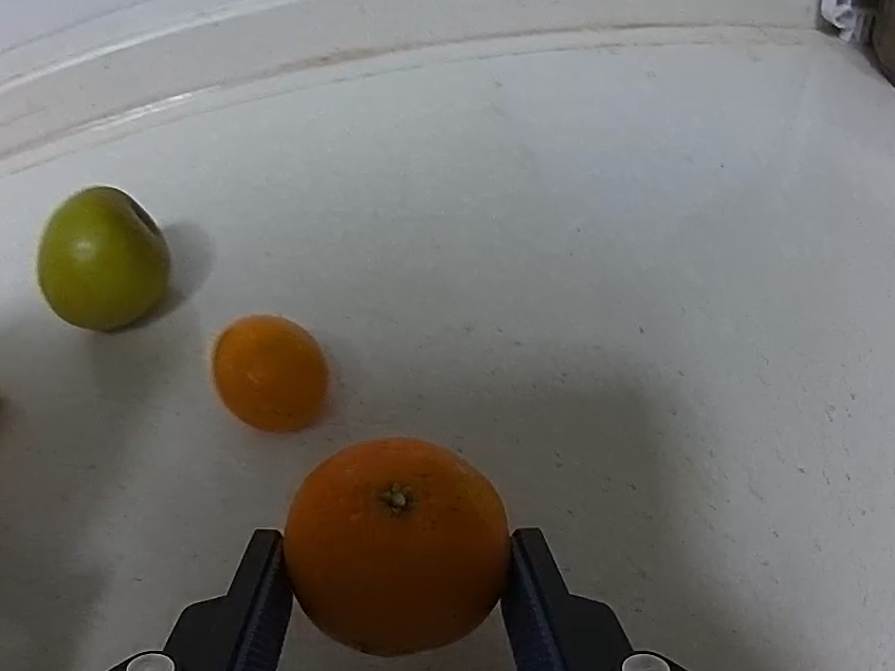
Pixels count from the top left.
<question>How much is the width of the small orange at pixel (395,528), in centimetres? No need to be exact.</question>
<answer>Probably around 4 cm.</answer>
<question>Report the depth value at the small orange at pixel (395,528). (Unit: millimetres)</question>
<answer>Roughly 102 mm.</answer>
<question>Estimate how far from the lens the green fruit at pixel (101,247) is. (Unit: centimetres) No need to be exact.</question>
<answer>The camera is 19 cm from the green fruit at pixel (101,247).</answer>
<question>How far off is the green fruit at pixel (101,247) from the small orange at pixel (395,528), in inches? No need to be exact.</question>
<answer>I'd say 6 in.</answer>
